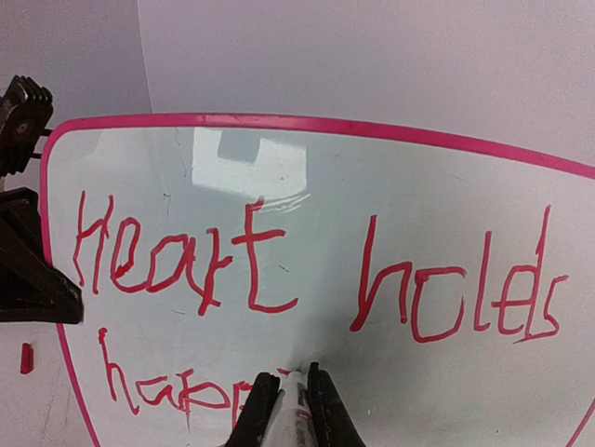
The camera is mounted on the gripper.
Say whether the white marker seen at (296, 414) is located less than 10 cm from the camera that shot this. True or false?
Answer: True
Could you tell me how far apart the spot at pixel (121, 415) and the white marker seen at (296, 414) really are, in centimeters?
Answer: About 15.6 cm
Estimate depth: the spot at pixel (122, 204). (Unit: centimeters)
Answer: About 13.3 cm
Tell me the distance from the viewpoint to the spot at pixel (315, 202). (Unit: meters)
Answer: About 0.122 m
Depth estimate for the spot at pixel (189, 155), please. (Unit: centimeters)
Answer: About 12.5 cm
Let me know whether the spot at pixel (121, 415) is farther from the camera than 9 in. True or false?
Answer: False
